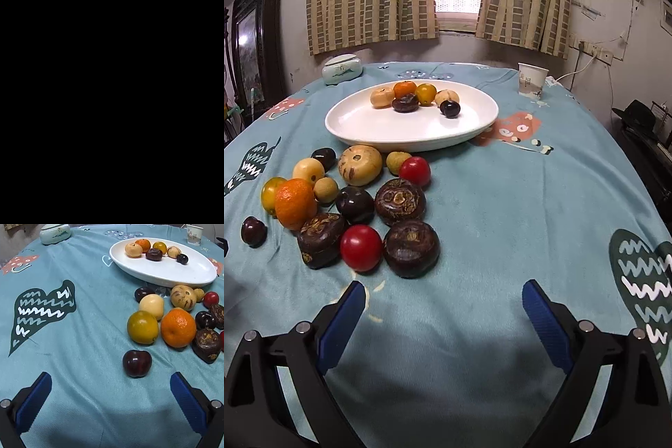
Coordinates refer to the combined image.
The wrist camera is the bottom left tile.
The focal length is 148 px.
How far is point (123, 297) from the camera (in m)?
0.242
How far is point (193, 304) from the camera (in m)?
0.201
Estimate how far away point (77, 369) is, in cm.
16.3
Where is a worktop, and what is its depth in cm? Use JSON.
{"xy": [62, 346], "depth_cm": 18.4}
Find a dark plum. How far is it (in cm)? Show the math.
Position in the image: (137, 363)
Edges: (122, 362), (151, 365)
Span in the image = sqrt((151 - 122)^2 + (365 - 362)^2) = 29 px
Real span: about 3.1 cm
Depth = focal length * real span / span in the image = 148 * 3.1 / 29 = 15.8 cm
